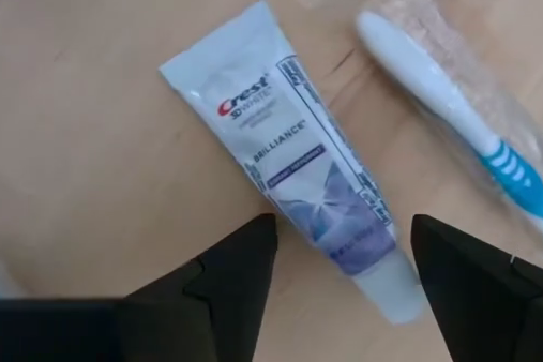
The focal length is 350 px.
If this photo were mirrored top-to-bottom, would the blue-and-white toothbrush near (404, 58) appear on the right or left of the white tube near (238, 77)?

Right

Told to pick the object farther right in the photo, which should the robot choose: the blue-and-white toothbrush near (404, 58) or the white tube near (238, 77)?

The blue-and-white toothbrush

